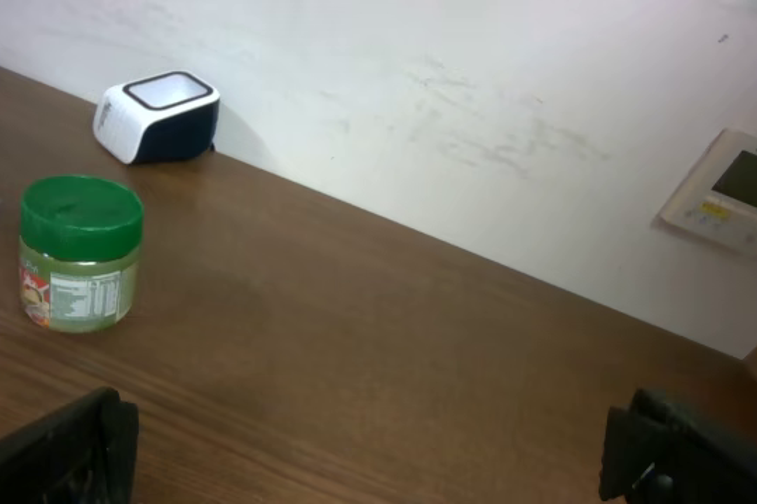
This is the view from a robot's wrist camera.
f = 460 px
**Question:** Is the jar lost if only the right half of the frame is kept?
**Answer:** yes

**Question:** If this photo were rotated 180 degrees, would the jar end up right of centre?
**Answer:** yes

